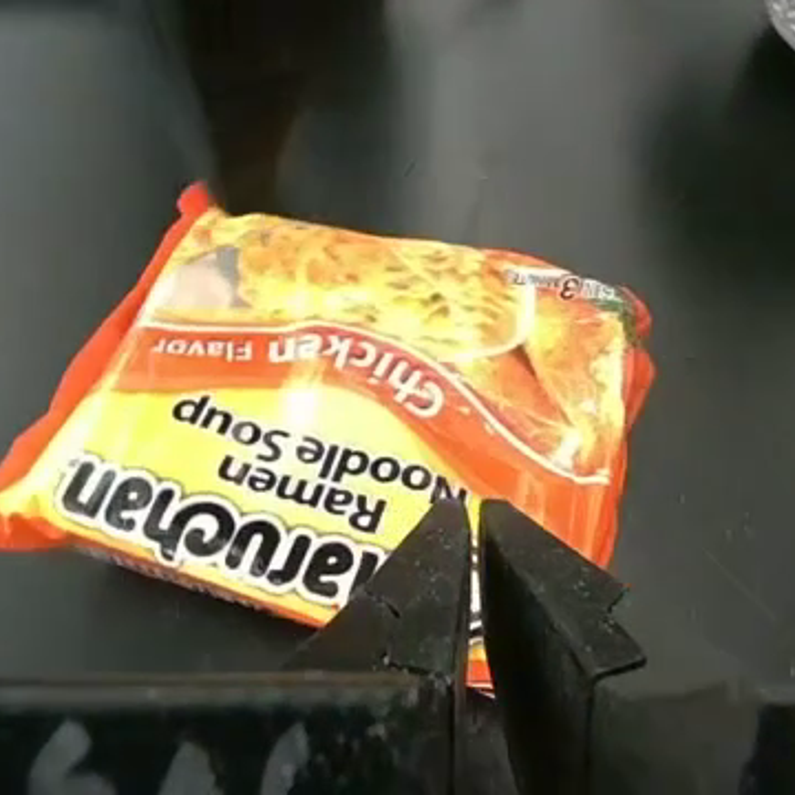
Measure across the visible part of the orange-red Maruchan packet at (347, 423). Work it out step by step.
Real size: about 13.5 cm
Edge pixels: (71, 363), (620, 484)
Size in pixels = sqrt((620 - 71)^2 + (484 - 363)^2) = 562 px
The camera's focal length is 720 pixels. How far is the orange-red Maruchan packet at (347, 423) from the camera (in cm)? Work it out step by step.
Distance = focal length * real size / size in pixels = 720 * 13.5 / 562 = 17.3 cm
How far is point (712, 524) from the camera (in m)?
0.18
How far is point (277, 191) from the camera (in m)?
0.24
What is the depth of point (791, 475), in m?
0.18
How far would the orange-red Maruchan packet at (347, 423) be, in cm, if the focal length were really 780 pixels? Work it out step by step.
Distance = focal length * real size / size in pixels = 780 * 13.5 / 562 = 18.7 cm
